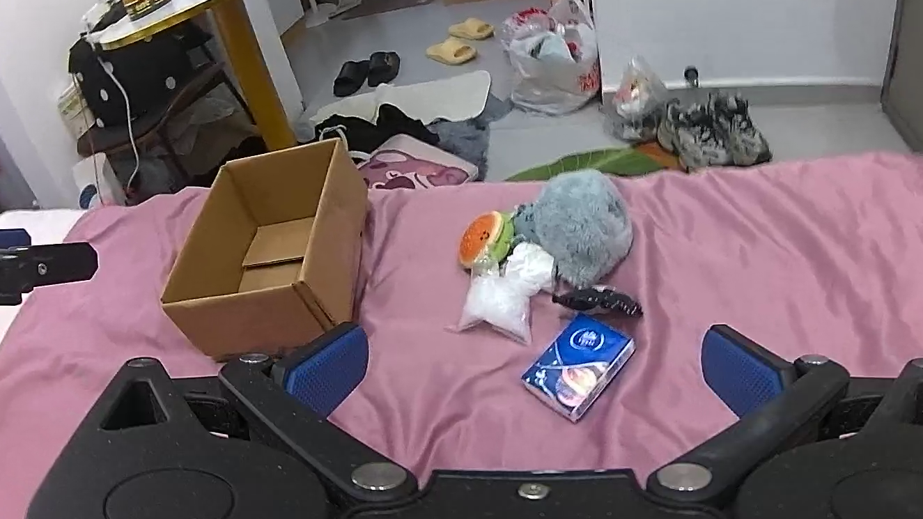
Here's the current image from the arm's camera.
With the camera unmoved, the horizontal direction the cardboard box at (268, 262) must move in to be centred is right.
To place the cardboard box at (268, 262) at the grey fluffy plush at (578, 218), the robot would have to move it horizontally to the right in the image.
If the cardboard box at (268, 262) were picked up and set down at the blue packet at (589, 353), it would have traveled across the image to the right.
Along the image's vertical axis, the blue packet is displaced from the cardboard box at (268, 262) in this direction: down.
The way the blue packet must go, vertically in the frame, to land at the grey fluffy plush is up.
